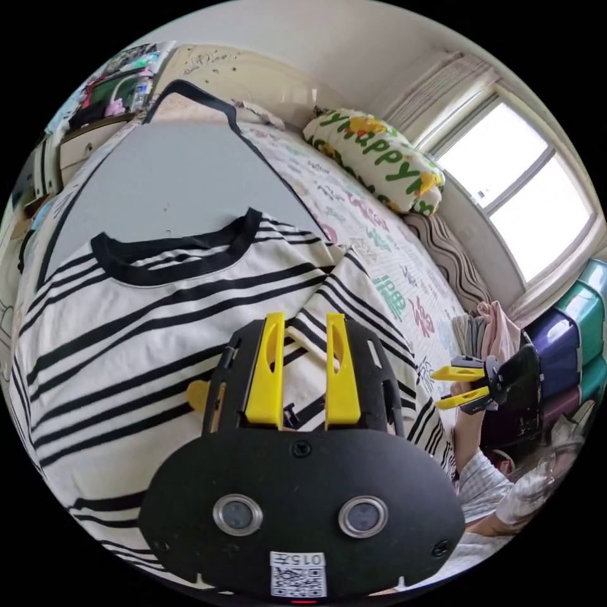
From the lens, point (391, 177) is about 82 cm away.
Seen from the camera, the grey board located at (171, 183) lies further off than the shirt located at (158, 329) by about 9 cm.
Measured from the camera, point (195, 218) is 20 cm away.
